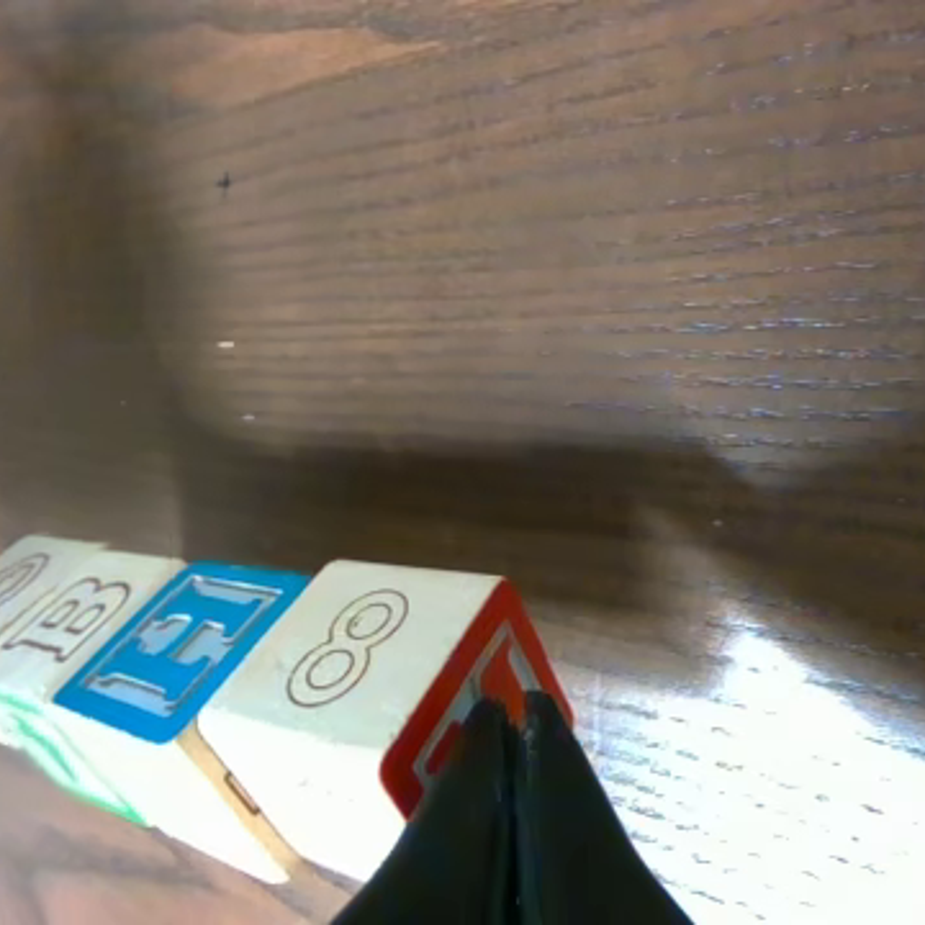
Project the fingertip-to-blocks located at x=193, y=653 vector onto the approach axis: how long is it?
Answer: 2.0 cm
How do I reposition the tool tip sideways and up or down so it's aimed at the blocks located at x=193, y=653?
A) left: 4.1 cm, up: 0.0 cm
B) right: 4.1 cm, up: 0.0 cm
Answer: A
